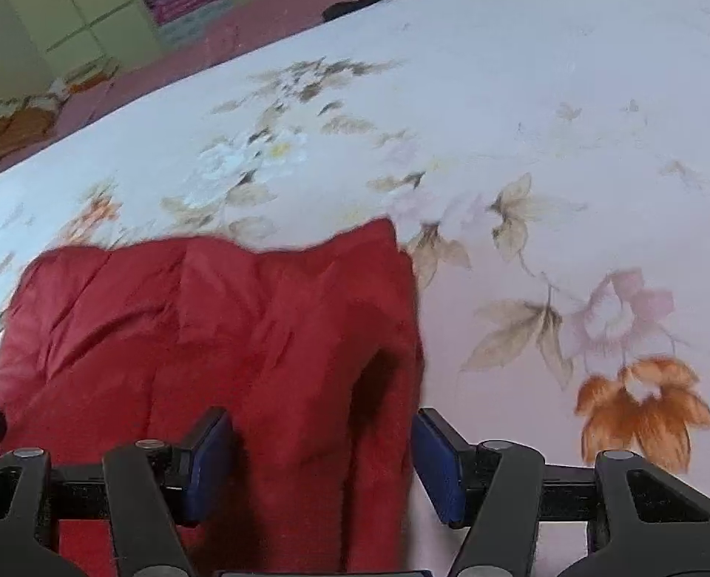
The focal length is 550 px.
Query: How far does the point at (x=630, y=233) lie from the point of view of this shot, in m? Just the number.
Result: 0.270
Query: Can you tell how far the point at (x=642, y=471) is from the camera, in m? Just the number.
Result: 0.082
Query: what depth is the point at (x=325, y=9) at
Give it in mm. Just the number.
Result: 1411
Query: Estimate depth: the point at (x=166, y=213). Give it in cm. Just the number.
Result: 45.4
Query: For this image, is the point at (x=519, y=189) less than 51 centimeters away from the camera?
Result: Yes
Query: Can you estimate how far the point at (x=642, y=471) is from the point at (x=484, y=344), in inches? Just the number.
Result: 6.9
